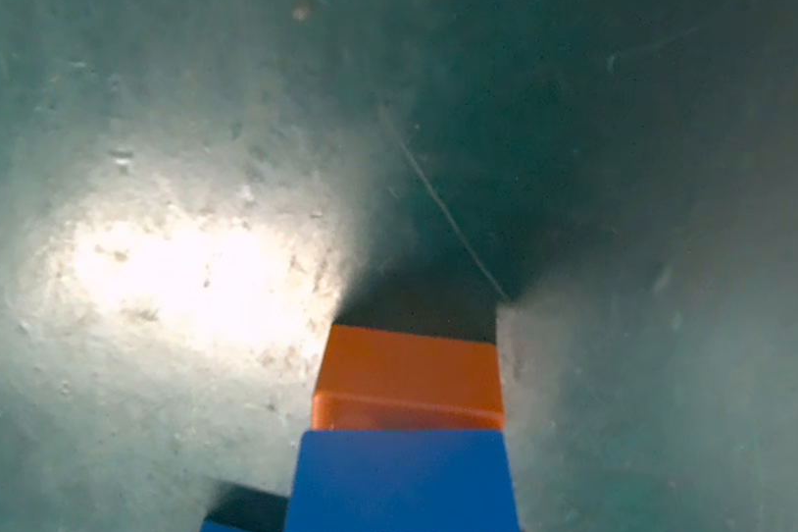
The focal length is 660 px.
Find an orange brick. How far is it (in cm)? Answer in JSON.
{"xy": [408, 378], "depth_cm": 11.5}
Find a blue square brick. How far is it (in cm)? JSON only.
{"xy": [402, 520], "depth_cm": 8.9}
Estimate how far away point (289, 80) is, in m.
0.111
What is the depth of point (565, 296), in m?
0.122
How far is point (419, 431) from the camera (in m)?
0.103
